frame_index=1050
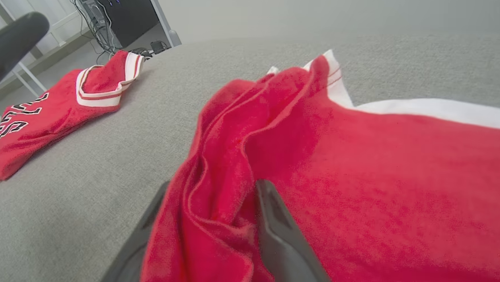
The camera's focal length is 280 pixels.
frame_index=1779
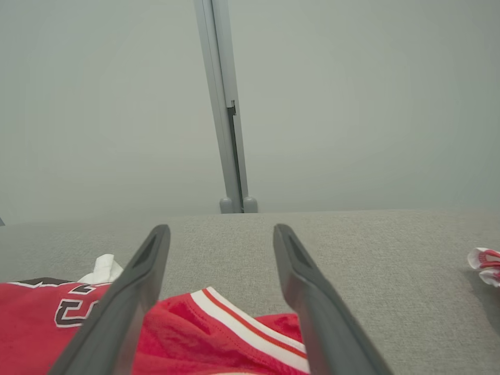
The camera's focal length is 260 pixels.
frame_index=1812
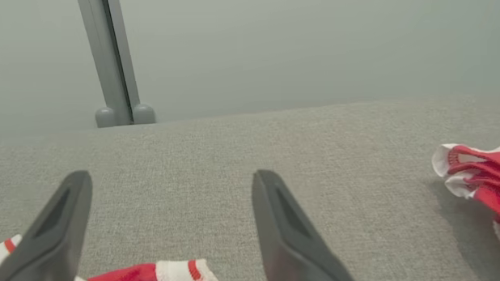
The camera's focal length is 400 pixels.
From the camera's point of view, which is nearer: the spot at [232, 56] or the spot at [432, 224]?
spot at [432, 224]
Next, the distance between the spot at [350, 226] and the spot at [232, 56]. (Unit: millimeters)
481
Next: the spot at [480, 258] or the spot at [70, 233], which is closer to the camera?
spot at [70, 233]
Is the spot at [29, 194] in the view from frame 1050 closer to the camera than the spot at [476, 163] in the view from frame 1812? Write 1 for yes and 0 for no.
0
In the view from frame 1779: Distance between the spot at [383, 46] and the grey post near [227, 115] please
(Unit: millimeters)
356
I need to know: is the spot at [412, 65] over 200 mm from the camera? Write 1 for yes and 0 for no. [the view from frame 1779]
1
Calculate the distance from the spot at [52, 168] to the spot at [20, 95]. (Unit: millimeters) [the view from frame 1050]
1947
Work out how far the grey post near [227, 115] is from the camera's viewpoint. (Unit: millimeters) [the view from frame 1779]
674
